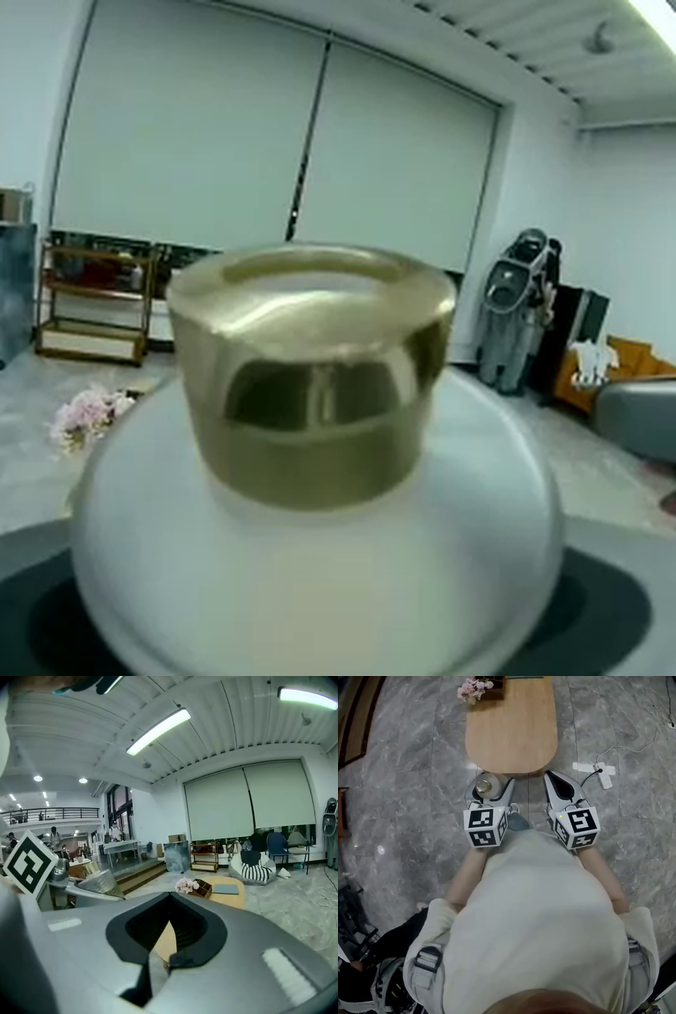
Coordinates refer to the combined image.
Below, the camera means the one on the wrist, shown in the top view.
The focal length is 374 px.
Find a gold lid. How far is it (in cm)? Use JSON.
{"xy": [311, 374], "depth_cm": 5.7}
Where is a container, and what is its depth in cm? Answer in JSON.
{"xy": [316, 523], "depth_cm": 6.1}
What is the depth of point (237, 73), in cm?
221.5
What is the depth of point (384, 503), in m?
0.064
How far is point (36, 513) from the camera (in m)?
0.915
